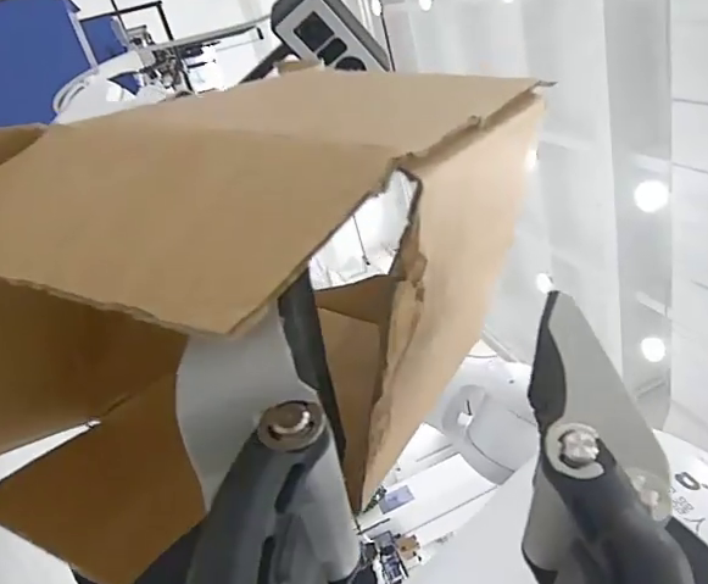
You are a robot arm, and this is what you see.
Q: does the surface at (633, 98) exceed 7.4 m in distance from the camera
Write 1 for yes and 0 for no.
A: 0
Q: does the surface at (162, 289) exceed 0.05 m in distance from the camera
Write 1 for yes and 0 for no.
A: 1
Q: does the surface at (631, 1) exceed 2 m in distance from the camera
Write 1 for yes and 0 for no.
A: 1
